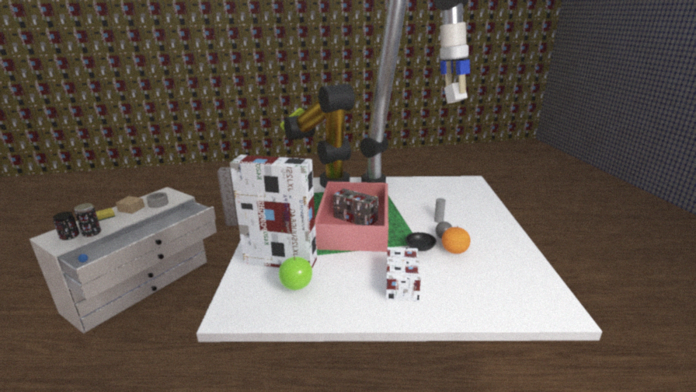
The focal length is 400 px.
In the real scene, the box @ x=402, y=274 and the cylinder @ x=440, y=210 are separated by 0.38 m, point to point.
In the real scene, the spot at x=421, y=238 and the spot at x=92, y=218 are separated by 1.63 m, point to point.
In the real scene, the spot at x=128, y=215 and the spot at x=287, y=133 are separated by 1.17 m, point to point.
In the real scene, the spot at x=373, y=229 and the spot at x=278, y=227 are separated by 0.25 m, point to point.
Relative to the camera, the cylinder @ x=440, y=210 sits at a depth of 1.23 m.
From the look of it, the spot at x=128, y=215 is 2.15 m from the camera.
Looking through the camera, the box @ x=402, y=274 is about 0.90 m away.
